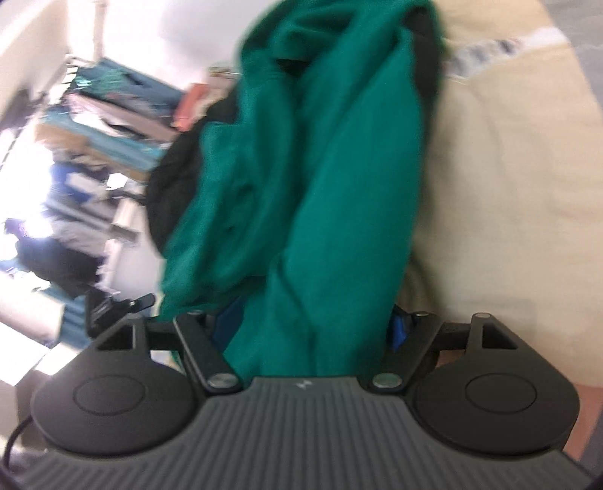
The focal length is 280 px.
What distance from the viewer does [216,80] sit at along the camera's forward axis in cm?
178.8

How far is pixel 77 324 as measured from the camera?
1.49 meters

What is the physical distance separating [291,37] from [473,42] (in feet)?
0.63

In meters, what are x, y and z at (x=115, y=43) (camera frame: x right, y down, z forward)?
(-1.522, -1.502, 1.426)

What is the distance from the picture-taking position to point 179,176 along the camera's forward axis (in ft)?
2.73

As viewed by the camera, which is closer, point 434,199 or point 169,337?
point 169,337

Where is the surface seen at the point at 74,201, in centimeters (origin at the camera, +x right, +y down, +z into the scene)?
(-152.2, -19.8, 134.8)

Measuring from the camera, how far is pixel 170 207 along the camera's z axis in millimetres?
754

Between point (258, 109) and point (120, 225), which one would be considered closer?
point (258, 109)

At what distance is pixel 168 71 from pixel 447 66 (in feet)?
7.69

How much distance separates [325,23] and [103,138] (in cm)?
171.9

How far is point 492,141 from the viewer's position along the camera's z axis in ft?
0.45

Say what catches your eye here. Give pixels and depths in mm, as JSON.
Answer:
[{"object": "black jacket", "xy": [170, 188], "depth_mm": 807}]

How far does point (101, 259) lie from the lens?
1477mm

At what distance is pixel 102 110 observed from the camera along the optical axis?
1.30 meters

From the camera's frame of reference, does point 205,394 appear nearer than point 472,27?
Yes

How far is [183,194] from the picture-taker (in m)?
0.76

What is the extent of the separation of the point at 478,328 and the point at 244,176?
0.851 ft
